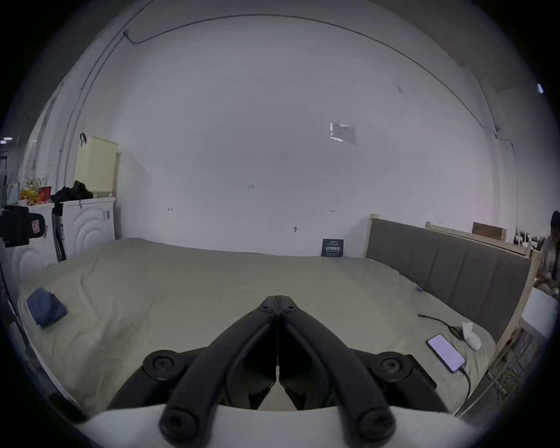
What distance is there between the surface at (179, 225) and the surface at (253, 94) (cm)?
Approximately 118.4 cm.

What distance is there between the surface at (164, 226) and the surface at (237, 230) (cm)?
Approximately 62.8 cm.

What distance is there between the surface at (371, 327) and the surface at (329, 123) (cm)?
Approximately 131.9 cm.

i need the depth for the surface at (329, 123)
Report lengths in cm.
Approximately 110.3 cm.

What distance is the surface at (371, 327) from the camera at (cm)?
Approximately 41.3 cm.

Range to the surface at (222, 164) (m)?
Approximately 1.097 m.

